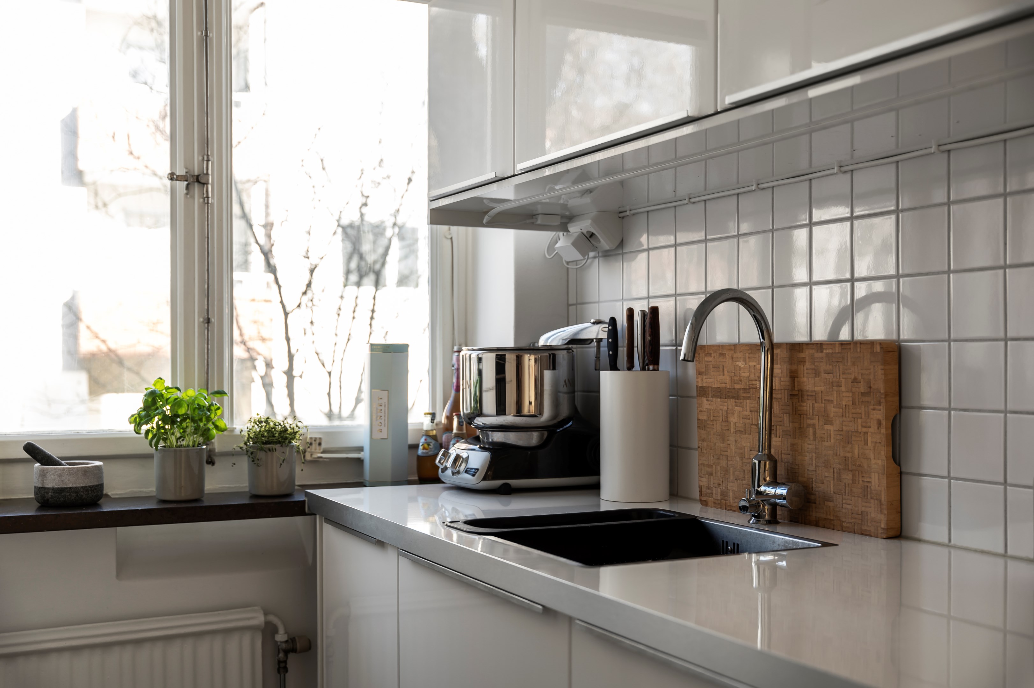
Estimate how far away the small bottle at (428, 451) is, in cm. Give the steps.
Opposite edges: (431, 412), (427, 481)
Real size ≈ 16.6 cm
Size in the image = √((431 - 427)² + (481 - 412)²) = 69 px
Focal length ≈ 1150 px
Distance = focal length · real size / size in the image = 1150 · 16.6 / 69 = 276.7 cm
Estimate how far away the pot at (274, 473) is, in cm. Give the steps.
Opposite edges: (271, 445), (271, 495)
Real size ≈ 10.9 cm
Size in the image = 495 - 445 = 50 px
Distance = focal length · real size / size in the image = 1150 · 10.9 / 50 = 250.7 cm
